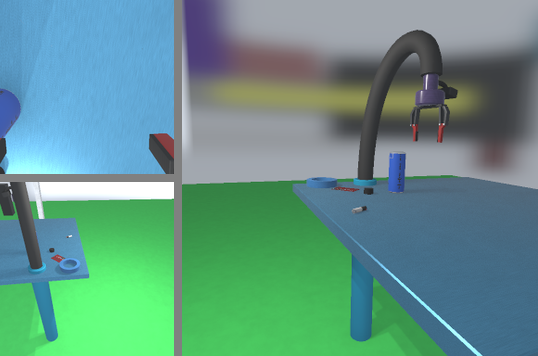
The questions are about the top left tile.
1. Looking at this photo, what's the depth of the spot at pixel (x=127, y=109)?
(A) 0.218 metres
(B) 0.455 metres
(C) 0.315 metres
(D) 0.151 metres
(C)
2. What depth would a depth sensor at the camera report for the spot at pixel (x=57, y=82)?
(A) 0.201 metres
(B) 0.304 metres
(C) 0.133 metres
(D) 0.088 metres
(B)
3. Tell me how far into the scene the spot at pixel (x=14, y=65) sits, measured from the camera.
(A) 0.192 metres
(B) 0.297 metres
(B)
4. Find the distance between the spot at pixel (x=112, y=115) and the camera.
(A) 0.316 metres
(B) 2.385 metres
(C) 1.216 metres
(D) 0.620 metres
(A)
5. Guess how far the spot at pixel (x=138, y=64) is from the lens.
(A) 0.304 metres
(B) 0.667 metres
(A)
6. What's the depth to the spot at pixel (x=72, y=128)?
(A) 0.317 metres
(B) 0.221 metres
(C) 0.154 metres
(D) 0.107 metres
(A)
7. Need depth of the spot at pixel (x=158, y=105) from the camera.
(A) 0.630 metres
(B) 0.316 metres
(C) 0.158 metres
(B)
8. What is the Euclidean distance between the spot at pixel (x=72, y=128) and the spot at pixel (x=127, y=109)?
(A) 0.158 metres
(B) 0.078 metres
(B)
